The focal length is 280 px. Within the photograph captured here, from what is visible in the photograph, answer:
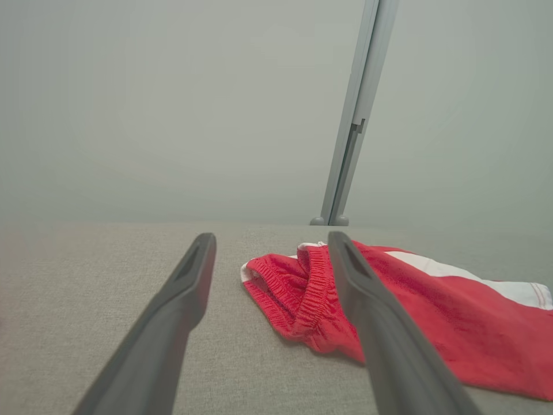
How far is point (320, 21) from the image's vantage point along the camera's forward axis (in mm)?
560

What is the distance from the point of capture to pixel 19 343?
212 mm

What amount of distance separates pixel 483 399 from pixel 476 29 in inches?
29.14

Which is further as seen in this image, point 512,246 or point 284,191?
point 284,191

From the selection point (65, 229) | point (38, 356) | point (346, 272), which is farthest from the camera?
point (65, 229)

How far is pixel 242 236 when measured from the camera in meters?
0.41

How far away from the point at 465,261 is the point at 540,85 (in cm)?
63.6

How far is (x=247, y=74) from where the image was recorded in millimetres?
575

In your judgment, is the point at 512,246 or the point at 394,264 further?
the point at 512,246

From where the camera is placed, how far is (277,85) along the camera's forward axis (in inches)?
23.51

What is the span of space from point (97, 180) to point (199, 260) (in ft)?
2.07

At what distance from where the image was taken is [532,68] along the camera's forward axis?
67.1 cm

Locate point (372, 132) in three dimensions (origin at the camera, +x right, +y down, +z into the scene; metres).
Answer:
(0.237, -0.184, 0.698)

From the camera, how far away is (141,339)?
6.3 cm

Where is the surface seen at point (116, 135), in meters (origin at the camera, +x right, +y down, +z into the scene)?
(-0.326, -0.146, 0.571)

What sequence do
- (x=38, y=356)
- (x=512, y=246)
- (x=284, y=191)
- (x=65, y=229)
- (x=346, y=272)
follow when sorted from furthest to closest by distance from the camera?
1. (x=284, y=191)
2. (x=512, y=246)
3. (x=65, y=229)
4. (x=38, y=356)
5. (x=346, y=272)

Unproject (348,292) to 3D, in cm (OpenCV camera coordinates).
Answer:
(2.0, 2.4, 8.1)

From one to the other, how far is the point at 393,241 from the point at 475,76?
20.68 inches

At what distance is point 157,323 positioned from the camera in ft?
0.22

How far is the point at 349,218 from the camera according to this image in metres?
0.81

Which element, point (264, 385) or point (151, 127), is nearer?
point (264, 385)

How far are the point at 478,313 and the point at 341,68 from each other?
1.789ft

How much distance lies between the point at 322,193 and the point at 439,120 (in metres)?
0.35
